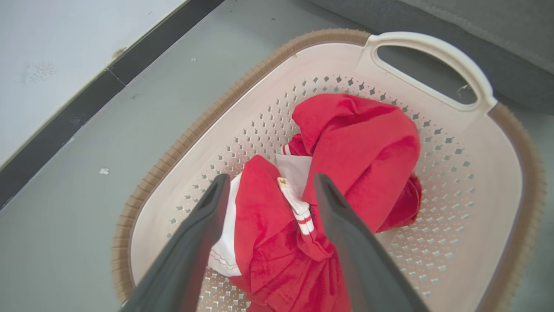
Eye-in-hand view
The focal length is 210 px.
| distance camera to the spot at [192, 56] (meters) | 0.419 |
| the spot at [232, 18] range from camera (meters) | 0.460 |
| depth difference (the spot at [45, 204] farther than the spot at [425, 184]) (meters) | 0.116 |
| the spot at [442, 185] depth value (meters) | 0.185 |
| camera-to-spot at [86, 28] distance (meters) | 0.306 |
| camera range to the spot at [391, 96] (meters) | 0.189 |
